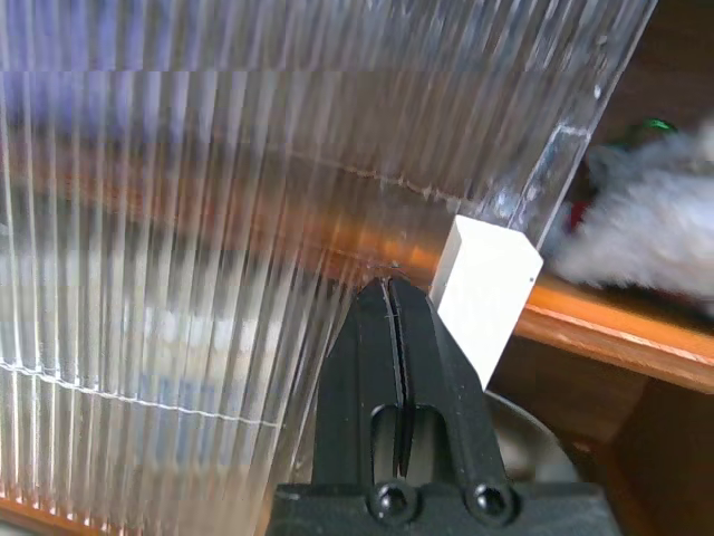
Which is the closer of the two, the point at column 346, row 443 or the point at column 457, row 303?
Answer: The point at column 346, row 443
What's the range from the camera to the point at column 412, row 371?
Answer: 7.6 cm
Tell me the distance between the camera and the point at column 529, row 504.
Answer: 6.1 cm
